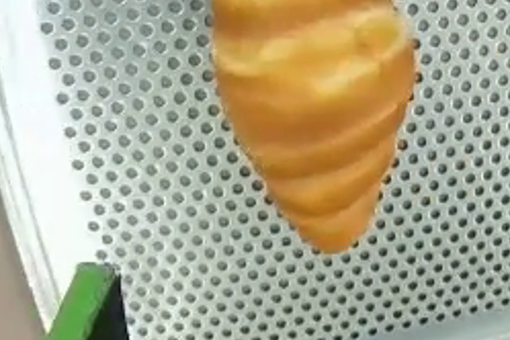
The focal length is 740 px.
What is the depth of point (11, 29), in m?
0.259
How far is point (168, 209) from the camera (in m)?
0.292
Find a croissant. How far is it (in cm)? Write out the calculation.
Location: (312, 35)
Endpoints: (213, 59), (412, 52)
Span in pixels = sqrt((412 - 213)**2 + (59 - 52)**2) = 199 px
Real span ~ 6.7 cm
Depth = focal length * real span / span in pixels = 740 * 6.7 / 199 = 24.9 cm
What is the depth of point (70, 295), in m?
0.117
